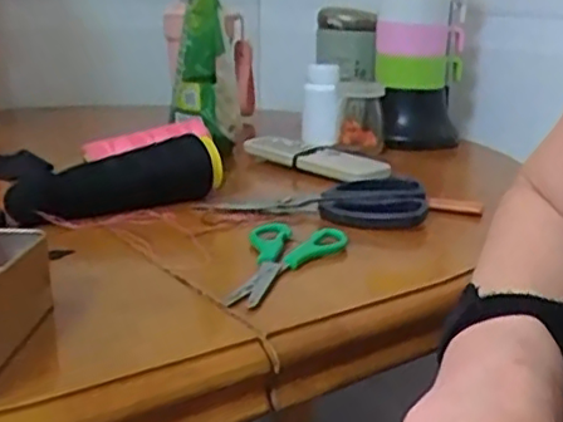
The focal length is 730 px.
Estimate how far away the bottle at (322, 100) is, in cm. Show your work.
Edge pixels: (323, 63), (318, 146)
Real span parallel to the image plane ≈ 8.6 cm
Span in pixels = sqrt((323 - 318)^2 + (146 - 63)^2) = 83 px
Distance from the camera = focal length * real span / span in pixels = 730 * 8.6 / 83 = 75.6 cm
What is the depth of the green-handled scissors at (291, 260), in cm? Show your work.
Edge pixels: (225, 305), (340, 229)
Real span parallel to the image plane ≈ 8.4 cm
Span in pixels = sqrt((340 - 225)^2 + (305 - 229)^2) = 138 px
Distance from the camera = focal length * real span / span in pixels = 730 * 8.4 / 138 = 44.4 cm
